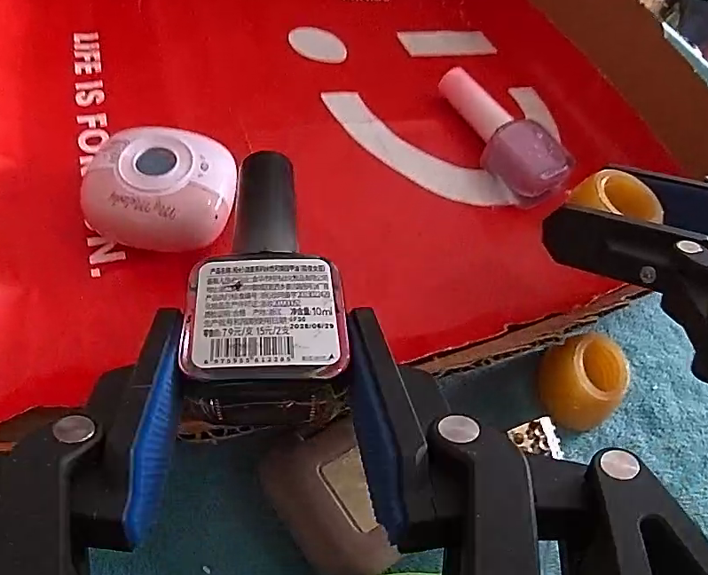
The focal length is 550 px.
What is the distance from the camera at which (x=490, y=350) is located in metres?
0.148

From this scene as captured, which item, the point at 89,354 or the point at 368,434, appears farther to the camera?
the point at 89,354

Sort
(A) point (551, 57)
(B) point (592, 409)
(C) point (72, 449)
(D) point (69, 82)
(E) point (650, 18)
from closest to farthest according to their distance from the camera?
(C) point (72, 449) < (B) point (592, 409) < (D) point (69, 82) < (E) point (650, 18) < (A) point (551, 57)

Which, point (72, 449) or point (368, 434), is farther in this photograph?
point (368, 434)

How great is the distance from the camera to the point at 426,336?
0.624 feet

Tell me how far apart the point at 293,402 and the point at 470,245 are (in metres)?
0.129

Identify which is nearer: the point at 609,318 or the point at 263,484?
the point at 263,484

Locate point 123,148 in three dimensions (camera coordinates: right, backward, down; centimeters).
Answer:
(-7.7, -16.7, -4.5)

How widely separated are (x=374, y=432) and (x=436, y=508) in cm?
2.1

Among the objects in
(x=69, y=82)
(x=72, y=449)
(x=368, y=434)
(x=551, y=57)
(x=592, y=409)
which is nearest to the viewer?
(x=72, y=449)

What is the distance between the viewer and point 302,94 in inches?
9.42

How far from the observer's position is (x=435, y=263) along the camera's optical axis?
209 mm

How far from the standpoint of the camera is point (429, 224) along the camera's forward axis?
0.718 ft

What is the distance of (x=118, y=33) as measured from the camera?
23.3cm

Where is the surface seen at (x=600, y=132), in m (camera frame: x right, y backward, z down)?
(0.143, -0.281, -0.080)

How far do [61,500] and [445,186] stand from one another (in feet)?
0.661

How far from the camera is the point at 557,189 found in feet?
0.832

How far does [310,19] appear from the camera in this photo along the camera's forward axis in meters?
0.279

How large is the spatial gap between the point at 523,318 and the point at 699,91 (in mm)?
154

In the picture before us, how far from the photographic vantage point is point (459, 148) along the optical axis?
0.250 m

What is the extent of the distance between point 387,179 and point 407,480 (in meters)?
0.165

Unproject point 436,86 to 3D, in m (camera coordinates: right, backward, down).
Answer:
(0.046, -0.275, -0.104)

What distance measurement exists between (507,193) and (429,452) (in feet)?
0.597
